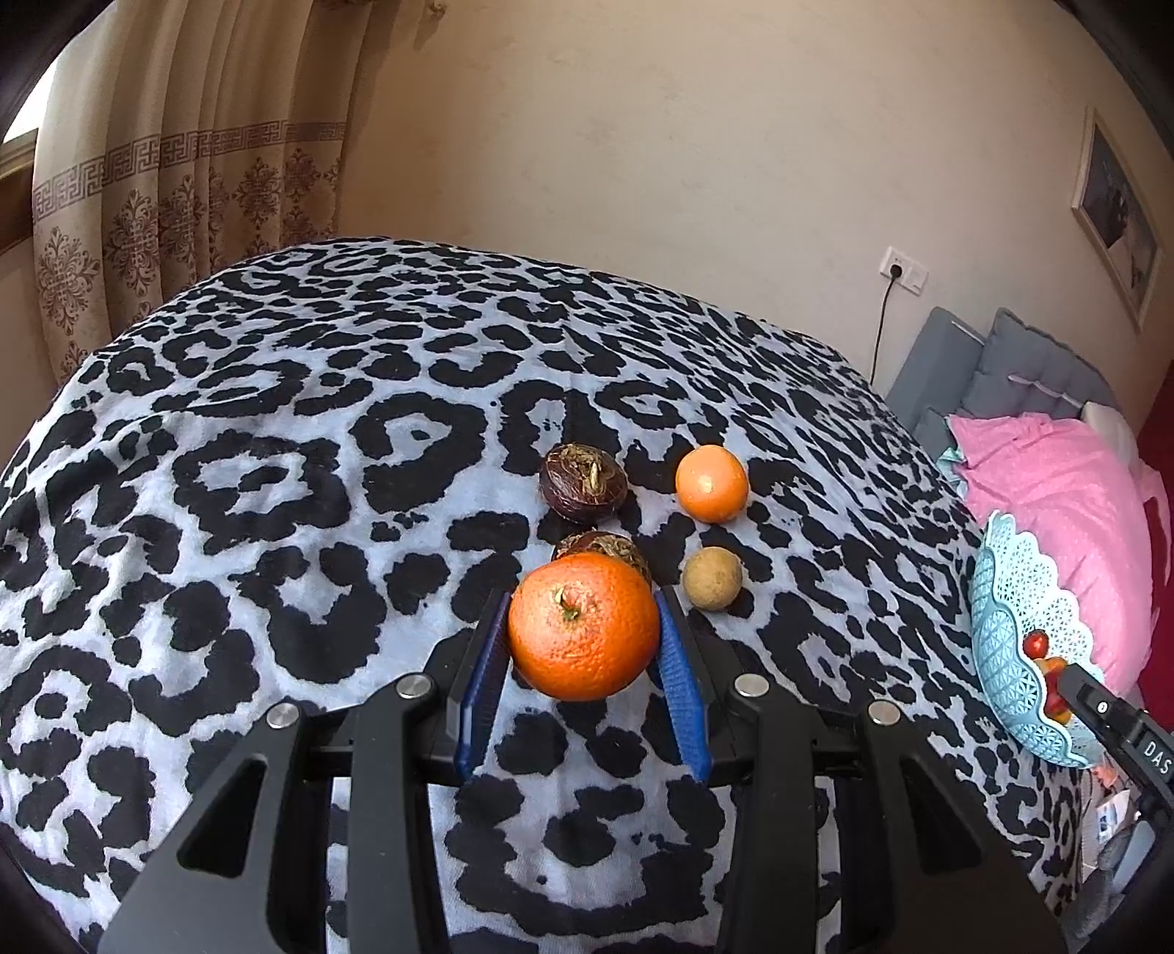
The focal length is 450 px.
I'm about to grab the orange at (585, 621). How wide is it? Around 37mm.
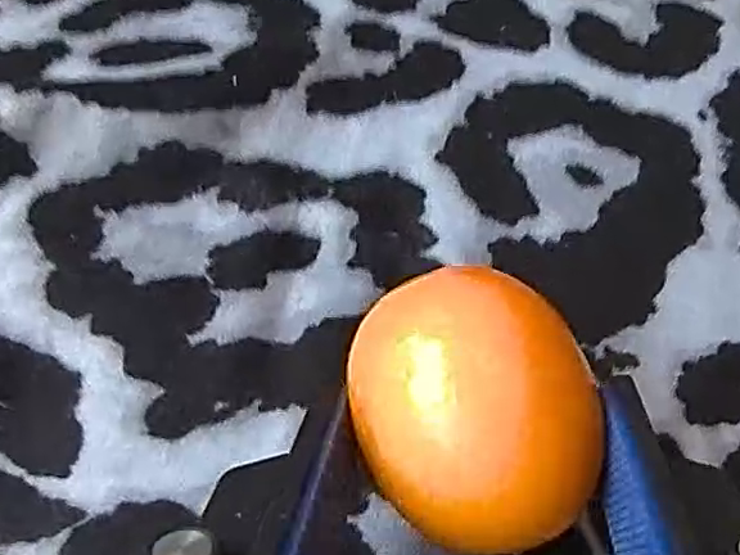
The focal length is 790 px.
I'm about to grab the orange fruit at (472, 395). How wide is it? Around 34mm.
